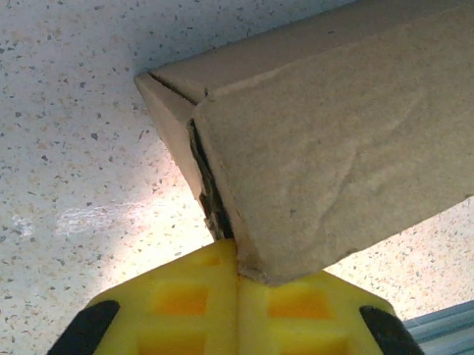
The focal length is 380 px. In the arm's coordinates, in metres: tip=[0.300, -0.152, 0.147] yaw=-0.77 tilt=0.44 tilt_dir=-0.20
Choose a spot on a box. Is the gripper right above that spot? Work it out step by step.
Box: pixel (319, 133)
Going straight down, the gripper lands at: (151, 130)
Gap right in the picture ≈ 0.017 m
Gap up in the picture ≈ 0.033 m
Picture right, in the arm's axes = (cos(yaw), sin(yaw)) = (cos(-0.77), sin(-0.77)) = (0.718, -0.696)
Picture up, in the arm's axes = (-sin(yaw), cos(yaw)) = (0.696, 0.718)
Move = gap right × picture right + gap up × picture up = 0.017 × (0.718, -0.696) + 0.033 × (0.696, 0.718) = (0.035, 0.012) m
Target = tip + move = (0.300, -0.152) + (0.035, 0.012) = (0.335, -0.140) m
Distance to move = √(0.035² + 0.012²) = 0.037 m
Lined up (within 0.02 m)? 0.037 ≥ 0.02, so no
